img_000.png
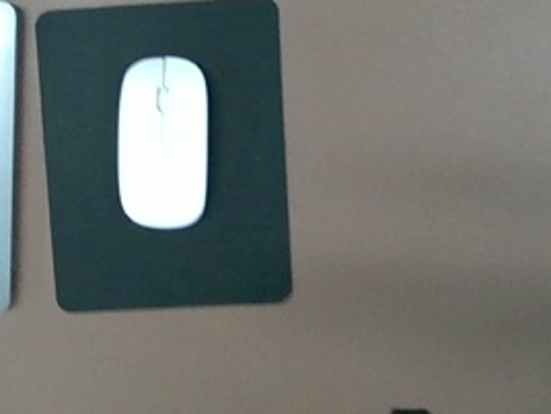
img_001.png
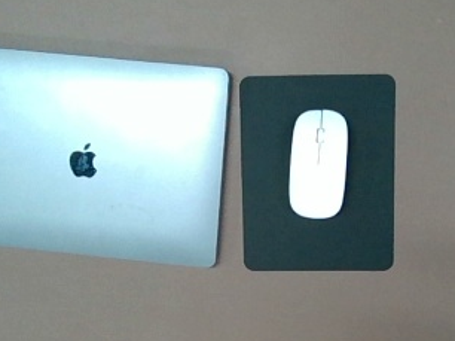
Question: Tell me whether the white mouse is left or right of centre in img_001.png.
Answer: Right

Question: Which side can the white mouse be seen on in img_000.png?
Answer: Left

